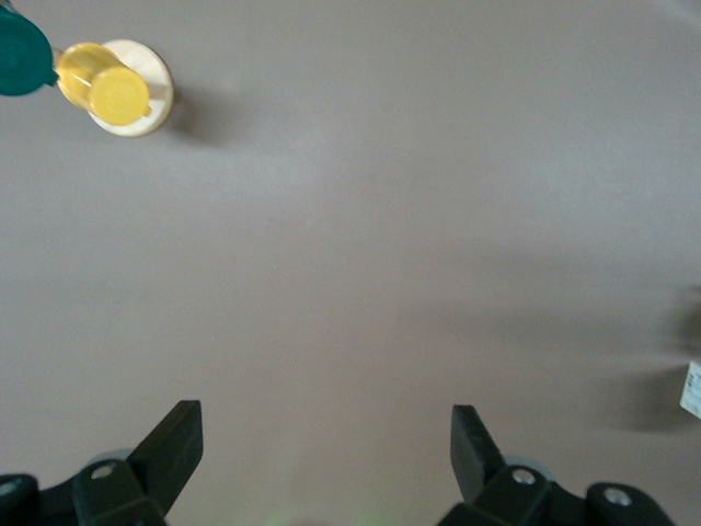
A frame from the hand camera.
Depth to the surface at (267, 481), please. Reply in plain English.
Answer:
Somewhere near 0.703 m.
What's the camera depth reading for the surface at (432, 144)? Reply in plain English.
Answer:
The surface at (432, 144) sits about 0.599 m away.
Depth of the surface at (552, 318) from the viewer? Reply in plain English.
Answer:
About 0.631 m from the camera.
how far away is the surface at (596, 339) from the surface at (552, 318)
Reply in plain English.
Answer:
Roughly 0.074 m.
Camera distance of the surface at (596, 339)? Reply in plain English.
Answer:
It's 0.633 m away.
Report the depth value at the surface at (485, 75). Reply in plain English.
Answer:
Roughly 0.579 m.
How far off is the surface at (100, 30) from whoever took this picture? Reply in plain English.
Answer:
Approximately 0.596 m.
